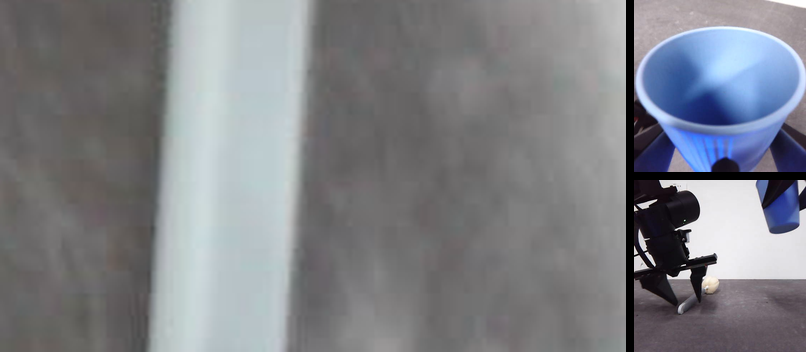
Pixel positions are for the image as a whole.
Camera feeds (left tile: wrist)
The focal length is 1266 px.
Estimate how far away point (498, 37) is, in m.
0.164
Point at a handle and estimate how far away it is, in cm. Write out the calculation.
Pixel: (227, 261)
Opposite edges: (154, 267), (288, 276)
Apparent span = sqrt((288 - 154)^2 + (276 - 267)^2) = 134 px
Real span ≈ 1.6 cm
Distance = focal length * real span / apparent span = 1266 * 1.6 / 134 = 15.1 cm
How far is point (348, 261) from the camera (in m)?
0.157
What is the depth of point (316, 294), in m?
0.156
